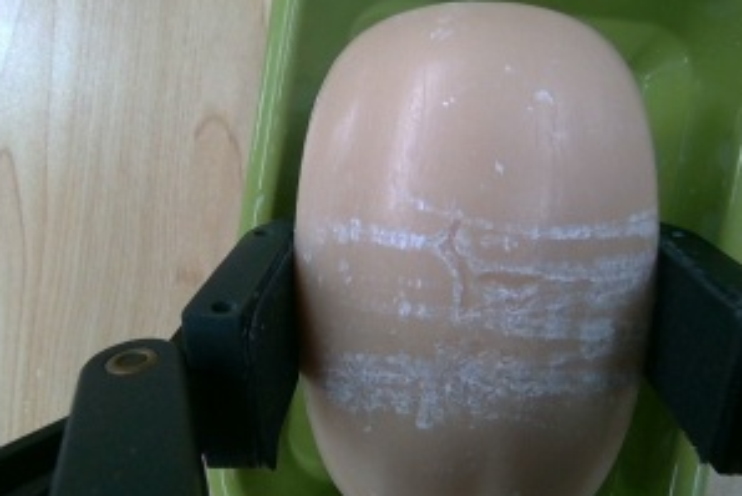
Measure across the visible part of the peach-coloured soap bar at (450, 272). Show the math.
Real size ≈ 5.5 cm
Endpoints: (297, 272), (653, 272)
Apparent size = 653 - 297 = 356 px
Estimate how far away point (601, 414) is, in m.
0.08
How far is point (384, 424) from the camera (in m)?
0.08
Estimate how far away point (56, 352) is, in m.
0.15
